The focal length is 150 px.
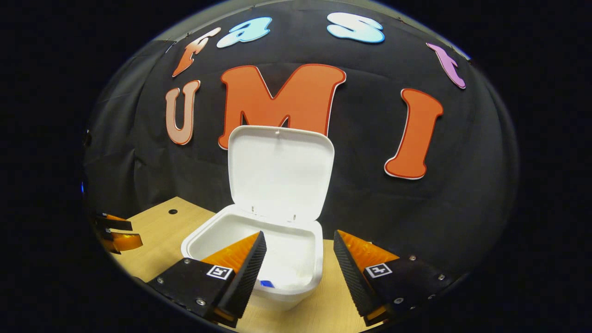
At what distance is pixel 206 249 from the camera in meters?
0.188

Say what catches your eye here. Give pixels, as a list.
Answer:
- lid-up bin (282, 277)

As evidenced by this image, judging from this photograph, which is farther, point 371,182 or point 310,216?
point 371,182

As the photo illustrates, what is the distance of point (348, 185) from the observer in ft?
1.309

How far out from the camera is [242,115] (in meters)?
0.352

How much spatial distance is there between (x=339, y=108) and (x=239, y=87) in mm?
272

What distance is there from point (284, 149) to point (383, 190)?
1.090 feet

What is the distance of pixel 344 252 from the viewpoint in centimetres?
9.8

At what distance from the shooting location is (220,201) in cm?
54.9

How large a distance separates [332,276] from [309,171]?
40.6 cm

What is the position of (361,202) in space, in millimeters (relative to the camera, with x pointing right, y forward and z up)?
(197, 417, -114)

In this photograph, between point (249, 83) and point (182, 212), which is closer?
point (249, 83)

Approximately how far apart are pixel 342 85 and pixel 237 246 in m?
0.383

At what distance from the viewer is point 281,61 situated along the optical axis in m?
0.278

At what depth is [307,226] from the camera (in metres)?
0.268

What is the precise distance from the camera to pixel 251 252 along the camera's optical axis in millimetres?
98

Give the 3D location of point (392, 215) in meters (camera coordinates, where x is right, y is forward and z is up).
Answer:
(0.331, 0.417, -0.178)

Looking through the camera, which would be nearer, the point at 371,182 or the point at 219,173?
the point at 371,182
